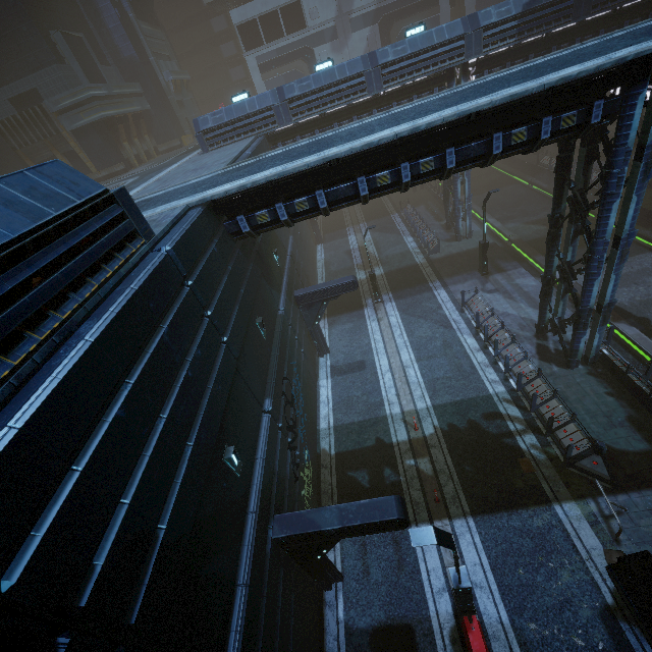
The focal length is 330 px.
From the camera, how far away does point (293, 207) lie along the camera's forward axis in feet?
34.4

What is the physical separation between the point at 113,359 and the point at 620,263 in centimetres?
1614

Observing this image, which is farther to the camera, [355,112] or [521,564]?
[355,112]

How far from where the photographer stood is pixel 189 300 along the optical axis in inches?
303

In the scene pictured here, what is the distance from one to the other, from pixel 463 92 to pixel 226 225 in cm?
900

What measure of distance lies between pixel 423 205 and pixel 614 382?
86.6 ft

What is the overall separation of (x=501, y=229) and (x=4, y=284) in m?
31.0

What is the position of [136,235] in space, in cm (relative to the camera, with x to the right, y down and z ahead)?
(-418, -199, 718)

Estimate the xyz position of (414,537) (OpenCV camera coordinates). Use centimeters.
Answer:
(192, 461, 711)

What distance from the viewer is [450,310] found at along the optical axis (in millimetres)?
21047

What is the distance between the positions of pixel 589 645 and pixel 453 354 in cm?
1170

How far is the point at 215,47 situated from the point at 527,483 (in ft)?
215

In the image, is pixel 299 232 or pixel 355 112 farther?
pixel 299 232

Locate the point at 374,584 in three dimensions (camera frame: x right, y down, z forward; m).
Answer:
(1.67, 8.94, 11.28)

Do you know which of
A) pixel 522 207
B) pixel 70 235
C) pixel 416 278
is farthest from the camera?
pixel 522 207

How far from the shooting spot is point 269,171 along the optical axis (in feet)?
32.4

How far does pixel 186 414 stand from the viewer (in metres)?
6.53

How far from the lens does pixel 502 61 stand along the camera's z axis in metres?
20.4

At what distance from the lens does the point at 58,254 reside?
514 cm

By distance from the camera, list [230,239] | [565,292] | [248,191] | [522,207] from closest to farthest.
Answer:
[248,191], [230,239], [565,292], [522,207]

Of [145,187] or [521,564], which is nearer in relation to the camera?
[521,564]

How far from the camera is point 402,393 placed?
17062 mm

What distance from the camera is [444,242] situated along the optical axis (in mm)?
27891
